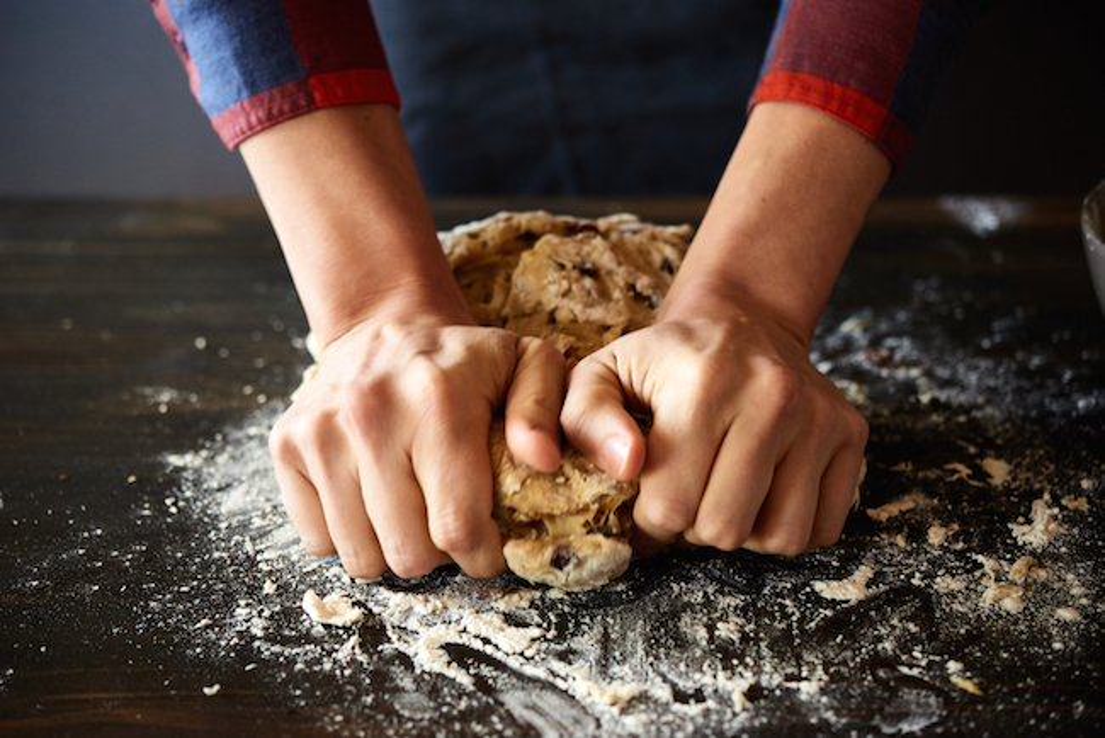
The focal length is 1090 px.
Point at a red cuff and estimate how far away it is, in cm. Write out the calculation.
Position in the image: (303, 101)
Edges: (213, 124), (390, 77)
Apparent span = √((390 − 213)² + (124 − 77)²) = 183 px
True span ≈ 11.5 cm
Distance = focal length × true span / apparent span = 1090 × 11.5 / 183 = 68.5 cm
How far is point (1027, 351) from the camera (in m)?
0.878
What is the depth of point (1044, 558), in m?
0.633
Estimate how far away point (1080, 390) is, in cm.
81.3
